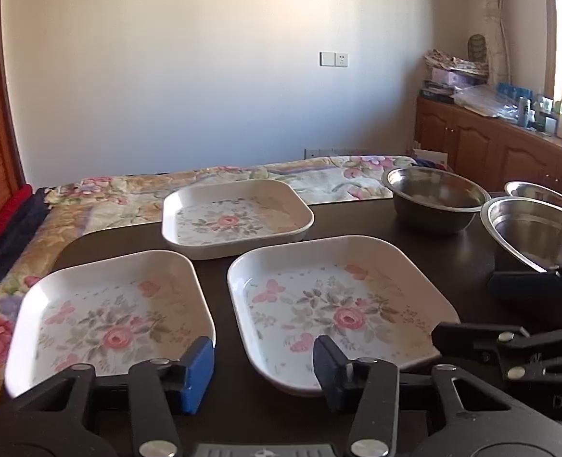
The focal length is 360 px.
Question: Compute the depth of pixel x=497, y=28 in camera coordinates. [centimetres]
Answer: 158 centimeters.

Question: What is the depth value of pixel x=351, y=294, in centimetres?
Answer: 27 centimeters.

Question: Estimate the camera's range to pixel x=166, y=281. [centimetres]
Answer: 28 centimeters.

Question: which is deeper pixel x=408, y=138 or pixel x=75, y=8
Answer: Pixel x=408, y=138.

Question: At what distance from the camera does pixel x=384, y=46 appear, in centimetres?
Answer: 195 centimeters.

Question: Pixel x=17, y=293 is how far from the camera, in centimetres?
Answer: 58 centimeters.

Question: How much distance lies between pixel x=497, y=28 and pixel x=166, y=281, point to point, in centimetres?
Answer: 226 centimeters.

